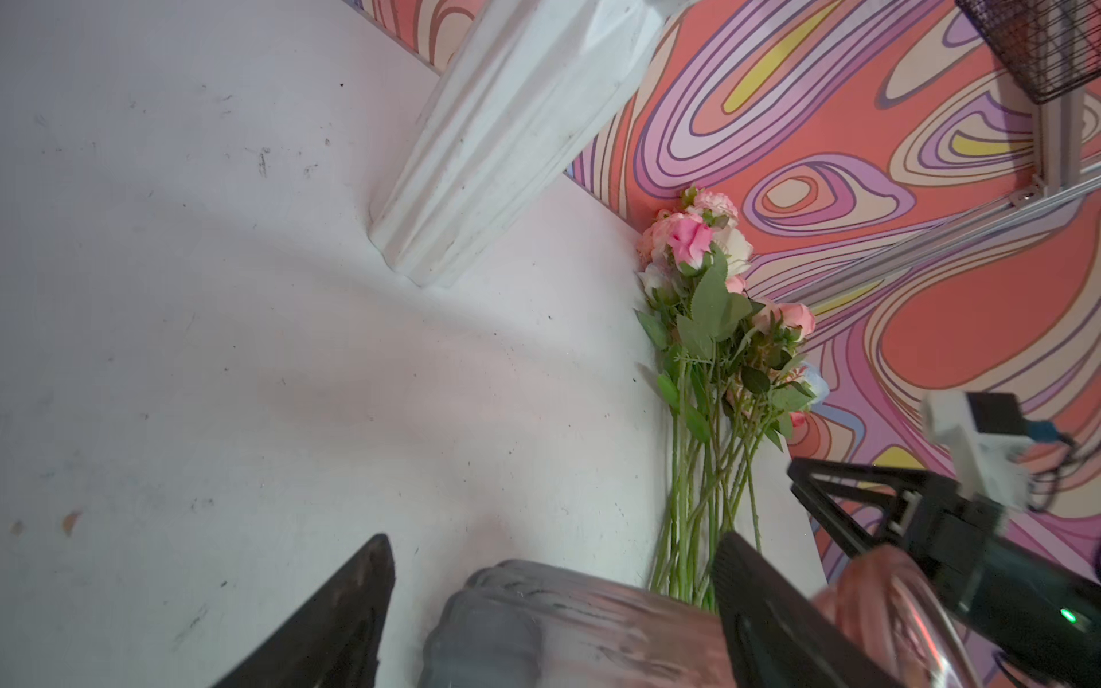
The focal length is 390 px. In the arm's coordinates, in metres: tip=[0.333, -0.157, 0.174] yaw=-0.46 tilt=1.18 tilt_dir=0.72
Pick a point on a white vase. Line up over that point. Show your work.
White vase: at (548, 65)
Where the gripper would land: (335, 581)
Error right in the image ≈ -0.015 m, ignoring height (the point only appears right of the landing spot because of the viewpoint)
Error up in the image ≈ 0.180 m
Image right, in the arm's axes = (cos(yaw), sin(yaw)) = (cos(-0.46), sin(-0.46)) = (0.896, -0.444)
Image up, in the arm's axes = (-sin(yaw), cos(yaw)) = (0.444, 0.896)
Move = error right × image right + error up × image up = -0.015 × (0.896, -0.444) + 0.180 × (0.444, 0.896) = (0.066, 0.168) m
Goal = tip + move = (0.333, -0.157) + (0.066, 0.168) = (0.399, 0.011) m
Distance to move = √(0.066² + 0.168²) = 0.180 m
Lined up before moving (within 0.02 m)? 0.180 ≥ 0.02, so no
